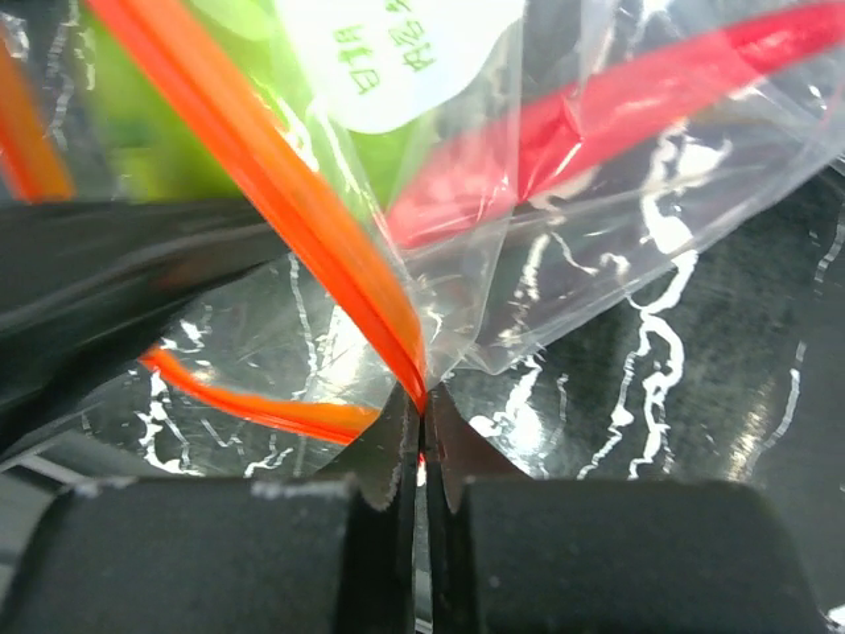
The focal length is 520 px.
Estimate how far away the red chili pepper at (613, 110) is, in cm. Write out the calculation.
Physical size ≈ 2.8 cm
Edges: (596, 74), (631, 147)
Size in pixels = sqrt((631 - 596)^2 + (147 - 74)^2) = 81 px
Distance = focal length * physical size / size in pixels = 520 * 2.8 / 81 = 18.0 cm
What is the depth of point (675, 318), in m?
0.193
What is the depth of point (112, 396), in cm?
26.6
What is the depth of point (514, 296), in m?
0.206
